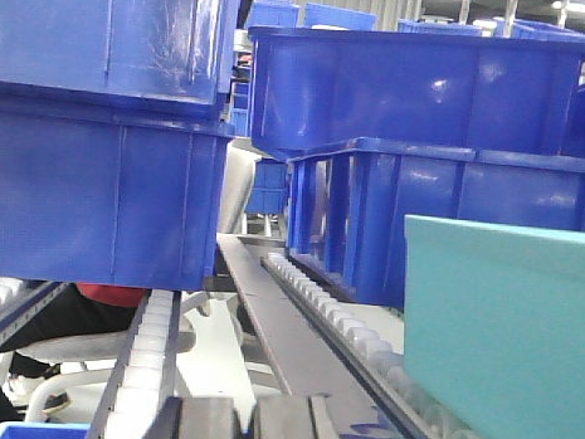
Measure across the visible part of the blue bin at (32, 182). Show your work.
Actual span ~ 16.9 cm
Opposite edges: (23, 277), (41, 100)
Span in the image = sqrt((41 - 23)**2 + (277 - 100)**2) = 178 px
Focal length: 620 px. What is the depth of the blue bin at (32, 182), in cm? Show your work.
Depth = focal length * actual span / span in the image = 620 * 16.9 / 178 = 58.9 cm
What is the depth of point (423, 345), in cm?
37.2
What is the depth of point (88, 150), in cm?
58.3
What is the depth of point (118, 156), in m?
0.587
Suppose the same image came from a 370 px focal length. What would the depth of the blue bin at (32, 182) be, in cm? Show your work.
Depth = focal length * actual span / span in the image = 370 * 16.9 / 178 = 35.1 cm
